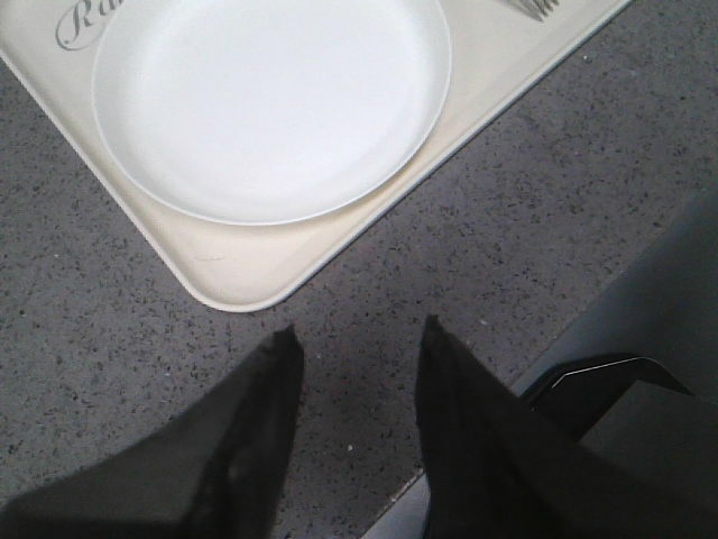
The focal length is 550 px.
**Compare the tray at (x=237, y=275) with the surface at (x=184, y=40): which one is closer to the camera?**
tray at (x=237, y=275)

